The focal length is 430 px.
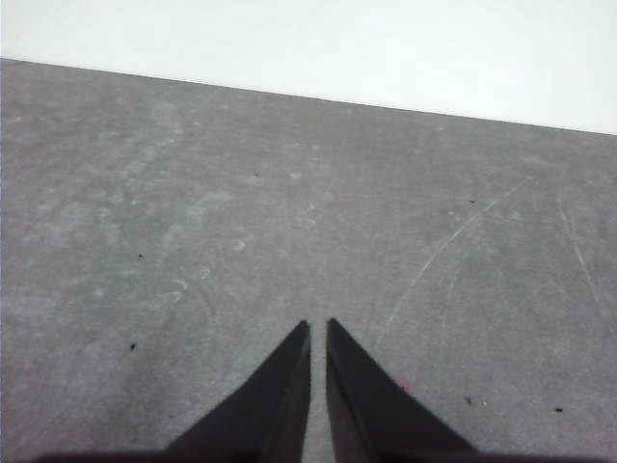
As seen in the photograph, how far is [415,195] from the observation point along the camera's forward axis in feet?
1.51

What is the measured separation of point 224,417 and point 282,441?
1.2 centimetres

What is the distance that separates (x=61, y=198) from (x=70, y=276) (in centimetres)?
11.3

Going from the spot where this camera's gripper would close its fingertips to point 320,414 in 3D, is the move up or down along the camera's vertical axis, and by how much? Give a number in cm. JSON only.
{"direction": "down", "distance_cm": 6.9}

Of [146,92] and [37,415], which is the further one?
[146,92]

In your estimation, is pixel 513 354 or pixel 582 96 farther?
pixel 582 96

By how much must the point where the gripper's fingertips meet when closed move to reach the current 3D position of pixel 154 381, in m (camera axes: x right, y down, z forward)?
(-0.089, 0.053, 0.116)

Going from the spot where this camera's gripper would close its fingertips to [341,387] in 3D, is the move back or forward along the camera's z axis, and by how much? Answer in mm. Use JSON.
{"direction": "back", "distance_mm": 31}

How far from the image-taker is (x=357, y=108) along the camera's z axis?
683 millimetres

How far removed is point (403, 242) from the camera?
38.1 centimetres

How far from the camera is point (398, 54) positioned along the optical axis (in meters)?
0.65

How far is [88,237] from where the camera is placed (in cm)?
33.8

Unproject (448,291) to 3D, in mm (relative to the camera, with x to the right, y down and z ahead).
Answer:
(101, 47, 332)

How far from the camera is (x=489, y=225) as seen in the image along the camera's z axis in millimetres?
424

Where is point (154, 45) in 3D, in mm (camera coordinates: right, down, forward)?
(-244, -279, 661)

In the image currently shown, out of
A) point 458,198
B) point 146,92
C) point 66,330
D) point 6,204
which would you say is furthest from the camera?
point 146,92

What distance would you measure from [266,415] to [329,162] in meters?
0.44

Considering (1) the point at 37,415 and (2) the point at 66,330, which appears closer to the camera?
(1) the point at 37,415

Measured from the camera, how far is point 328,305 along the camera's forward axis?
1.002 ft

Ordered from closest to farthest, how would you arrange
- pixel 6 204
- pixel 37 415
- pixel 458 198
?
pixel 37 415 < pixel 6 204 < pixel 458 198

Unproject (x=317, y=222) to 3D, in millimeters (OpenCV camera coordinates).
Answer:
(1, -7, 395)

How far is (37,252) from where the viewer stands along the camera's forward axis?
31.7 centimetres

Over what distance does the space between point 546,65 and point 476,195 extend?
1.057 feet

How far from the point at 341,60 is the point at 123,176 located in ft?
1.27

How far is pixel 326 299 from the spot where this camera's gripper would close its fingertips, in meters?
0.19

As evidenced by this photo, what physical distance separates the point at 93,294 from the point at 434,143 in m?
0.46

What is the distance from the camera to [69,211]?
1.196 feet
